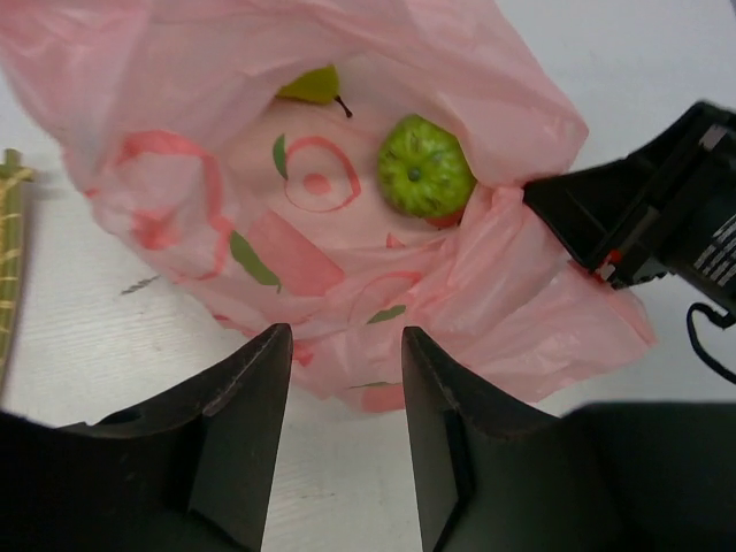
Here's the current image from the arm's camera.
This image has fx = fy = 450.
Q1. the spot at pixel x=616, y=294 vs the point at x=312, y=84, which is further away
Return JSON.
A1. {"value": "point at x=312, y=84"}

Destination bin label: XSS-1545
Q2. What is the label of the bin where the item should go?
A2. The destination bin label is XSS-1545.

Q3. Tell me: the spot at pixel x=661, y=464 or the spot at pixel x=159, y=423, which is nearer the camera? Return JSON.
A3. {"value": "spot at pixel x=661, y=464"}

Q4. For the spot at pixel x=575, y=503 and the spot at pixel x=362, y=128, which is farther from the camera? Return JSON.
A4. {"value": "spot at pixel x=362, y=128"}

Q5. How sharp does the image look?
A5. It is rather soft overall, with the left side noticeably blurry.

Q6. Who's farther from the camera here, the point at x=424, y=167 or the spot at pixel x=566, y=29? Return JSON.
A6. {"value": "spot at pixel x=566, y=29"}

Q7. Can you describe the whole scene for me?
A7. A thin pink plastic bag with red and green printed shapes lies open on a pale surface, with a round green item and a yellow-green item with a dark stem inside it. A black gripper on the right is holding the edge of the bag, and two dark gripper fingers reach in from the bottom. Part of a long yellow-green object is visible at the left edge.

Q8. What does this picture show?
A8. It shows robot grippers around an open pink plastic bag that has green, produce-like items in it.

